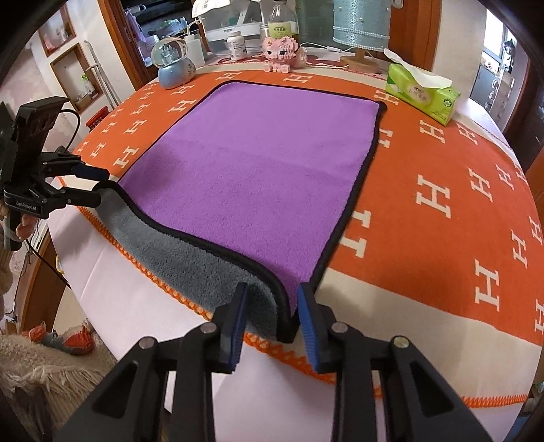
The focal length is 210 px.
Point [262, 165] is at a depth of 20.4 cm.
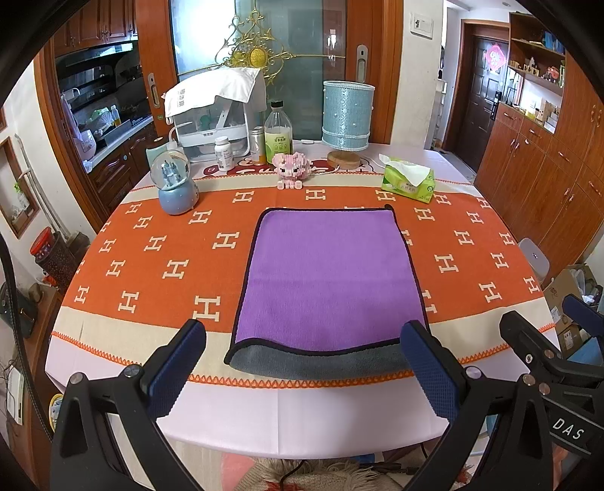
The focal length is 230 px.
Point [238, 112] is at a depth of 58.3 cm.
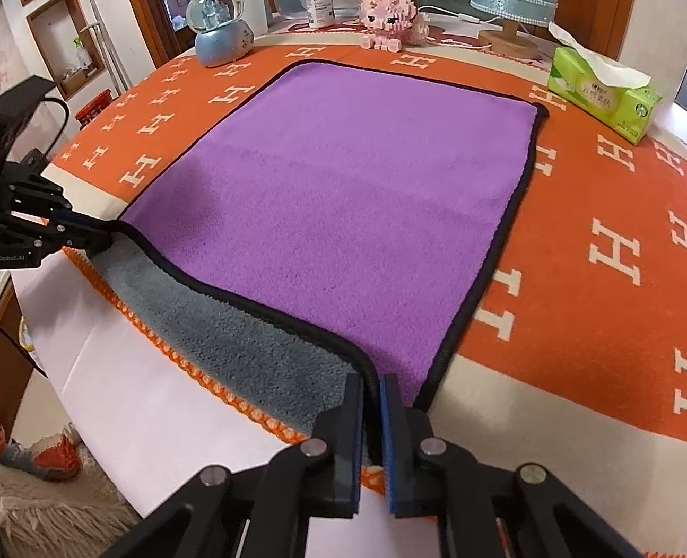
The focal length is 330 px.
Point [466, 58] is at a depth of 34.4 cm.
